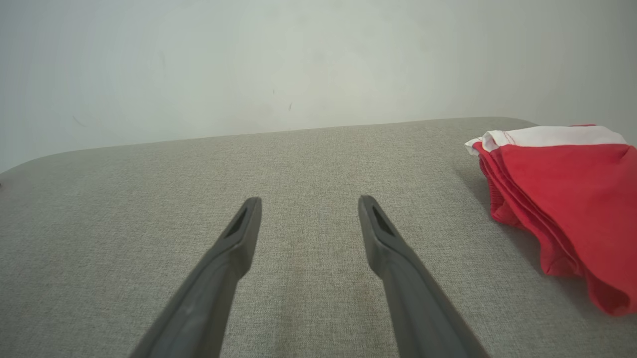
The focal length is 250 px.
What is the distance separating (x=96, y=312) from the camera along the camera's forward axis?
17.4 cm

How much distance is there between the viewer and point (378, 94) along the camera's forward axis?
0.526m

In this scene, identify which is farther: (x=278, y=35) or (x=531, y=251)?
(x=278, y=35)

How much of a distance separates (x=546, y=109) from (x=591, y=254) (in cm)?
55.5

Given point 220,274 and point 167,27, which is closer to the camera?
point 220,274

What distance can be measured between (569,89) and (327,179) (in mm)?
602

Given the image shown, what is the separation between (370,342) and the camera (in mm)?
145

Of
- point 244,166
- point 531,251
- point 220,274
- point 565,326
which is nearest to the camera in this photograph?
point 220,274

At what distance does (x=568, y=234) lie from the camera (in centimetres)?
14.5

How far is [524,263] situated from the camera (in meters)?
0.173

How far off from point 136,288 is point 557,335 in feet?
0.952

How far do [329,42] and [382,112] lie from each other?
18.4 centimetres

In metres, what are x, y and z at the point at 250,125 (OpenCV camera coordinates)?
(-0.165, -0.179, 0.583)

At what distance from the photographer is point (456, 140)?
32.4cm

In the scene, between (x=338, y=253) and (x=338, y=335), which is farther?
(x=338, y=253)

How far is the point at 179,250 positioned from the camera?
21.0 centimetres

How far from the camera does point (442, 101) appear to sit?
52.4 centimetres

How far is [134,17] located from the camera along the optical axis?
470 mm

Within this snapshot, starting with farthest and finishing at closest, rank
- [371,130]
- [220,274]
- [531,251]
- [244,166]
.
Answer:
[371,130] → [244,166] → [531,251] → [220,274]

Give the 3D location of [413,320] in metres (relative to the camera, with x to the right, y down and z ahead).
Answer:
(0.024, 0.031, 0.062)

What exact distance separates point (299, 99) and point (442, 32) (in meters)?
0.309

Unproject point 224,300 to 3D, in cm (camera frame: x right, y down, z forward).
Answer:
(-2.9, 3.1, 7.4)

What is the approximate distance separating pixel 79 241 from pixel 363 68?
52.7 cm
